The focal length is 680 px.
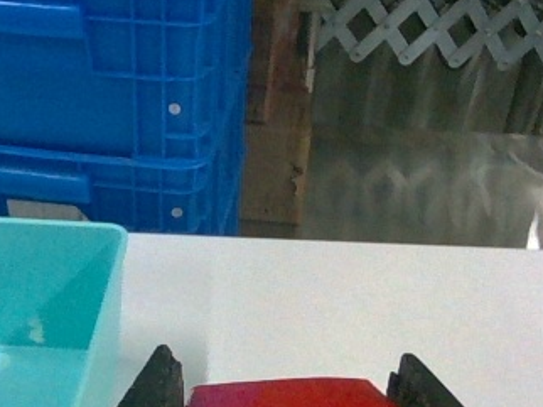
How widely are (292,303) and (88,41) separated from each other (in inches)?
11.15

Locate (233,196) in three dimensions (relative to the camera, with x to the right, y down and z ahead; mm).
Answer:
(-55, -8, 944)

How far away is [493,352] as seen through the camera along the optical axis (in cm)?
52.0

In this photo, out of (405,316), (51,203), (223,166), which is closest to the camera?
(405,316)

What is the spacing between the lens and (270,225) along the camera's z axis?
3.787 ft

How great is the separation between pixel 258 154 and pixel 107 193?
47.3 cm

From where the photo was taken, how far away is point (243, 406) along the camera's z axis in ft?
0.296

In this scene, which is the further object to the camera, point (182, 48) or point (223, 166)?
point (223, 166)

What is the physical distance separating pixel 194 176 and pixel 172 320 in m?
0.173

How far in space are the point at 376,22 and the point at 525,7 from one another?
1.069 ft

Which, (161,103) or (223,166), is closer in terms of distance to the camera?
(161,103)

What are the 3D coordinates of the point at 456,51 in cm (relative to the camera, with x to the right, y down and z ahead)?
(40.7, -33.8, 155.7)

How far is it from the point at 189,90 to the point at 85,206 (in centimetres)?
15.8

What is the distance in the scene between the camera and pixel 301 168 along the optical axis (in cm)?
111.1

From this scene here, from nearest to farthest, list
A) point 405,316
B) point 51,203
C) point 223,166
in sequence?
point 405,316 < point 51,203 < point 223,166

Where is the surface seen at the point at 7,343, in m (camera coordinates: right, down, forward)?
(-0.182, 0.097, 0.452)

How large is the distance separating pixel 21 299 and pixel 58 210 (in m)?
0.234

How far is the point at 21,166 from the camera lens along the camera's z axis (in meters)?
0.638

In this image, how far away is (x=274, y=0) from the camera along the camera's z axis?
0.990 m

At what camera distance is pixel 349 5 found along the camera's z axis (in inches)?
58.54

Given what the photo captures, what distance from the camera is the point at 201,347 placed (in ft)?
1.590

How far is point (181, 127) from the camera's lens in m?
0.619
